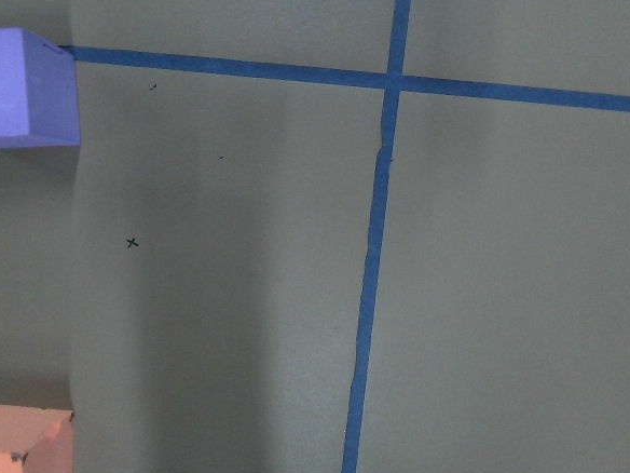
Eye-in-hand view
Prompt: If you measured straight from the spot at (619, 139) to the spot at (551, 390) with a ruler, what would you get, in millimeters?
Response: approx. 174 mm

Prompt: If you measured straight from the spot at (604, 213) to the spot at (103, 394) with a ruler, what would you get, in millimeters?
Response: approx. 366 mm

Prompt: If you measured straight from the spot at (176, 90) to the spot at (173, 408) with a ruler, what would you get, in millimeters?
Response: approx. 221 mm

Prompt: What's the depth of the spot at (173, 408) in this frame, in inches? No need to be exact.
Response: approx. 14 in

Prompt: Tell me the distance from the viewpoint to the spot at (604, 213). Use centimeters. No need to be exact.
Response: approx. 34 cm

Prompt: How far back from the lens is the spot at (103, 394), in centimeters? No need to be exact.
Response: approx. 35 cm

